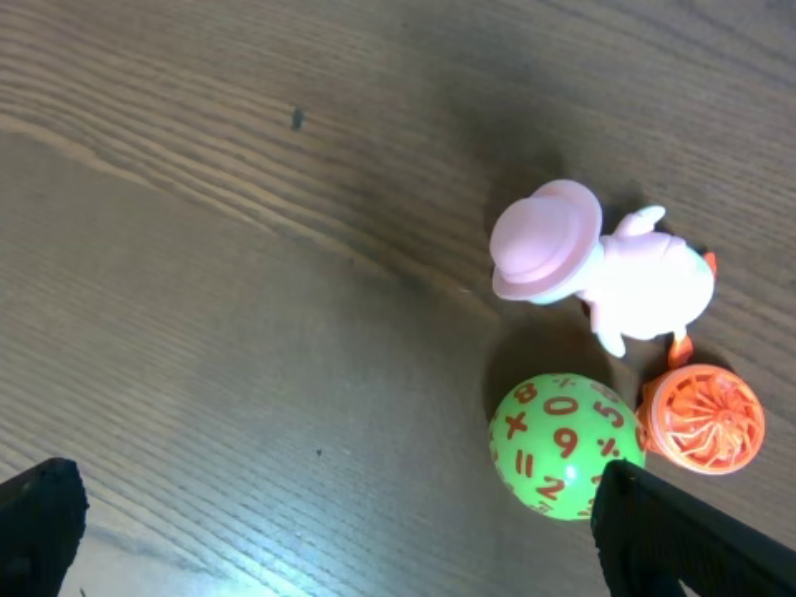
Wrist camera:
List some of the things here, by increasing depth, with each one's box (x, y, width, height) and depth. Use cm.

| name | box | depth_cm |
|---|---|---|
| green ball | [489, 373, 156, 148] | 22.5 |
| orange plastic toy | [637, 365, 129, 109] | 25.6 |
| pink toy figure | [489, 181, 226, 176] | 25.8 |

